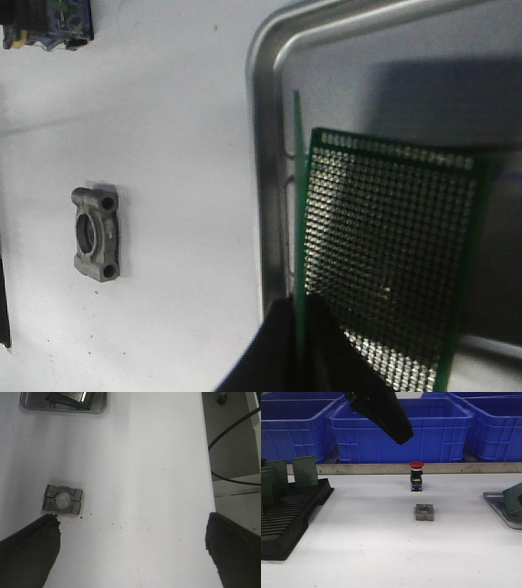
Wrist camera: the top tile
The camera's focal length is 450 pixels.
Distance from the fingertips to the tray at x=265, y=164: 7 centimeters.
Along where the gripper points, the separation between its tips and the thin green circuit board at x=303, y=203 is 3 centimeters.
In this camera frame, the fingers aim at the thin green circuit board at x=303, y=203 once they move up.
